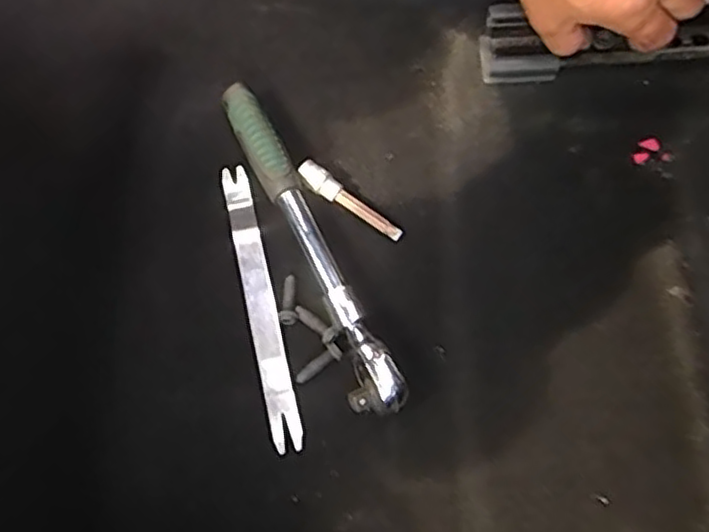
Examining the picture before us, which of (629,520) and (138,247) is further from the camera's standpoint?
(138,247)

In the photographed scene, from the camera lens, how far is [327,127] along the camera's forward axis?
1.992 ft

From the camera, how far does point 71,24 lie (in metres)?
0.54

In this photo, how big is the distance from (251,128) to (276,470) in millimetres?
277

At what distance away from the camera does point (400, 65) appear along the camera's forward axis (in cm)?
62.3

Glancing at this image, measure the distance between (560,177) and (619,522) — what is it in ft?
0.90

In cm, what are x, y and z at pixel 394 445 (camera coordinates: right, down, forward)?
(2.9, 13.5, 51.5)

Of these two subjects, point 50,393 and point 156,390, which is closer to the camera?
point 50,393

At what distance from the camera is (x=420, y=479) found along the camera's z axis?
504 millimetres

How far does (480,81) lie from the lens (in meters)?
0.57

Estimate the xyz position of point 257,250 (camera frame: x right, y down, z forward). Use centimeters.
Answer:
(-8.0, -1.3, 54.9)

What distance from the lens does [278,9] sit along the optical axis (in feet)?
1.85

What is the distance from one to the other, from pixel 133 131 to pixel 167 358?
7.71 inches

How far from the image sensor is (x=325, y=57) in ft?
1.98

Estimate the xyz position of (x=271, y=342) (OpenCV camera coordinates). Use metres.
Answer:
(-0.066, 0.060, 0.528)

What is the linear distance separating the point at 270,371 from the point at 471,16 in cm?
33.9

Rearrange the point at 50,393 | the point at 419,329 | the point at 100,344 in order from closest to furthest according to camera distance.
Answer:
the point at 50,393
the point at 100,344
the point at 419,329

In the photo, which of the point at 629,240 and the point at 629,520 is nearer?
the point at 629,520

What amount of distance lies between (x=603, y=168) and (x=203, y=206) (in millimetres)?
344

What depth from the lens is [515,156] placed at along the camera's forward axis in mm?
591

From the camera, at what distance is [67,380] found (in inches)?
17.74

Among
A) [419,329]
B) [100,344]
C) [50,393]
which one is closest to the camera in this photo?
[50,393]

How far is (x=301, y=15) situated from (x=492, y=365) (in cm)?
32.7
